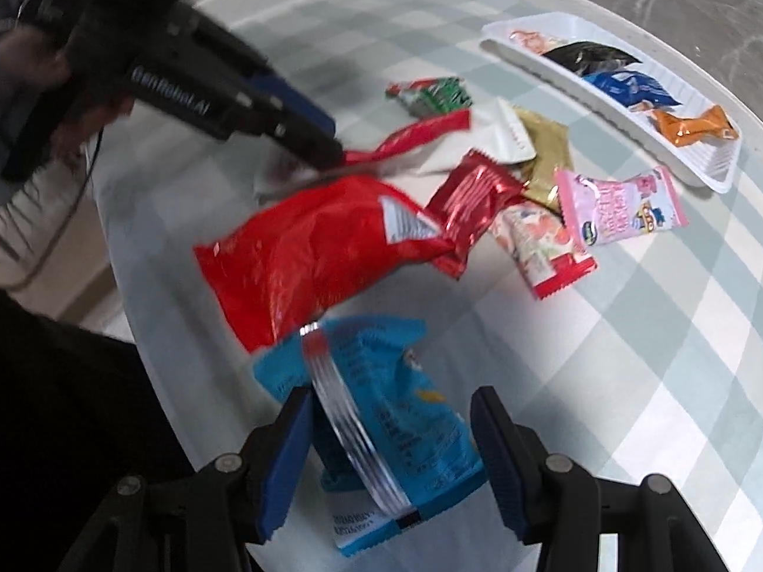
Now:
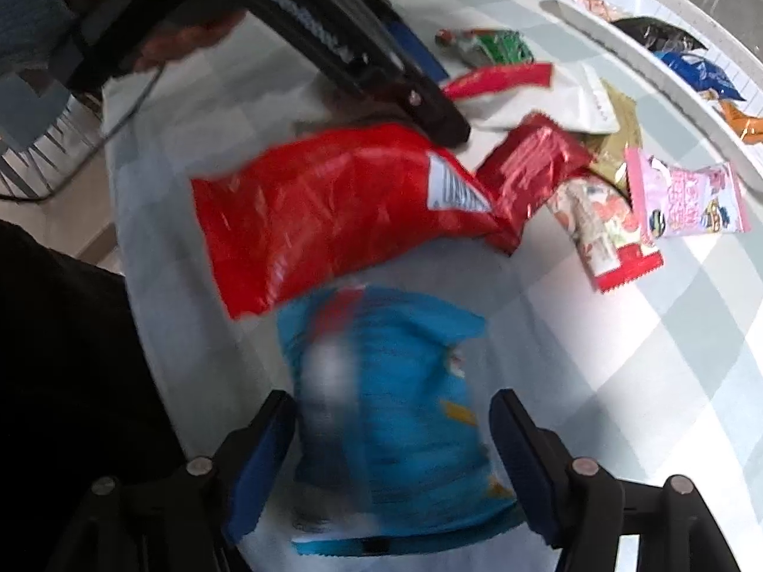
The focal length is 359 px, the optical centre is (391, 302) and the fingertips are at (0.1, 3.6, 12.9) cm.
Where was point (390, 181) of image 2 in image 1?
[353, 226]
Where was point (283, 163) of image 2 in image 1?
[267, 225]
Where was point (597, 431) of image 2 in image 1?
[553, 417]
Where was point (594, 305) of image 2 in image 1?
[536, 310]
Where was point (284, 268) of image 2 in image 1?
[281, 309]
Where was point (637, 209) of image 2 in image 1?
[569, 223]
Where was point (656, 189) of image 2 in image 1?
[585, 203]
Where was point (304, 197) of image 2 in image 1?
[289, 250]
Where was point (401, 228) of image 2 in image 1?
[368, 263]
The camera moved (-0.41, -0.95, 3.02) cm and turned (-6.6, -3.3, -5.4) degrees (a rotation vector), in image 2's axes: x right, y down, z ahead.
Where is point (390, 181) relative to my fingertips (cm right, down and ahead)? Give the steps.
In image 1: (353, 226)
Lens distortion: small
With the camera's turn undone = (353, 226) rotated by (6.6, 3.3, 5.4) degrees = (382, 180)
Parallax in x = 382 - 390 = -8 px, too small to triangulate
Depth by eye ≈ 12.0 cm
Right of the camera ≈ -0.1 cm
Down from the camera ≈ -4.2 cm
Offset = (right, down, depth) - fingertips = (-0.1, -4.2, 12.0) - (0.1, 3.6, 12.9) = (-0.2, -7.8, -0.9) cm
Between the fingers? no
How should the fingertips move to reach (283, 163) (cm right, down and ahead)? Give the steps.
In image 1: (267, 225)
Lens distortion: large, but it has little effect on this depth
With the camera's turn undone = (267, 225) rotated by (6.6, 3.3, 5.4) degrees = (296, 172)
Parallax in x = 296 - 283 = 13 px
Pixels from centre = 296 - 391 = -95 px
Depth = (focal length * move right - pixels from centre * move ahead) / parallax = (359 * (-0.41) - (-95) * 3.02) / 13 = (-147.19 - (-286.9)) / 13 = 139.71 / 13 = 10.7 cm
Right of the camera ≈ -3.6 cm
Down from the camera ≈ -4.5 cm
Offset = (right, down, depth) - fingertips = (-3.6, -4.5, 10.7) - (0.1, 3.6, 12.9) = (-3.7, -8.1, -2.2) cm
Between the fingers? no
